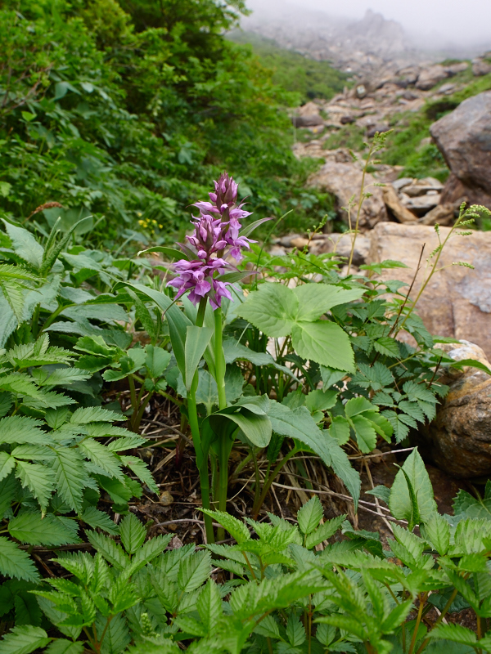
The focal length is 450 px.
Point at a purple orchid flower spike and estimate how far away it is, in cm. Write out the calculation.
Location: (212, 246)
Edge pixels: (195, 303), (231, 177)
Apparent size = sqrt((231 - 195)^2 + (303 - 177)^2) = 131 px
True size ≈ 9.7 cm
Distance = focal length * true size / apparent size = 450 * 9.7 / 131 = 33.3 cm
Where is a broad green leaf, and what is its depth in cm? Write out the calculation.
Location: (315, 442)
Edge pixels: (272, 401), (360, 485)
Apparent size = sqrt((360 - 272)^2 + (485 - 401)^2) = 122 px
True size ≈ 8.8 cm
Distance = focal length * true size / apparent size = 450 * 8.8 / 122 = 32.5 cm
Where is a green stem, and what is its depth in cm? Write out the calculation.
Location: (197, 437)
Edge pixels: (200, 302), (207, 540)
Apparent size = sqrt((207 - 200)^2 + (540 - 302)^2) = 238 px
True size ≈ 17.7 cm
Distance = focal length * true size / apparent size = 450 * 17.7 / 238 = 33.5 cm
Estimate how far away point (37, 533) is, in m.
0.253
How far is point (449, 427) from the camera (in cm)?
47.0
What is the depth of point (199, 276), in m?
0.321
